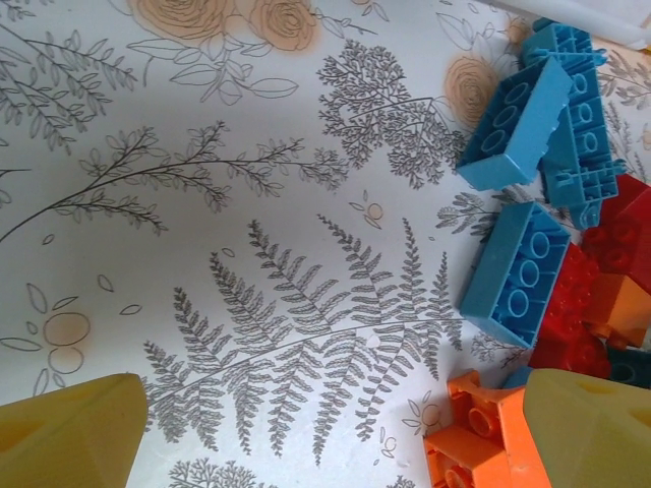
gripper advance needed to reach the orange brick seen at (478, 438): 51 millimetres
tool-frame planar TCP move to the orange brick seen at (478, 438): Right: 65 millimetres, down: 83 millimetres
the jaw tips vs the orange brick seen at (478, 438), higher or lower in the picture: Higher
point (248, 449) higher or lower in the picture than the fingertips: Lower
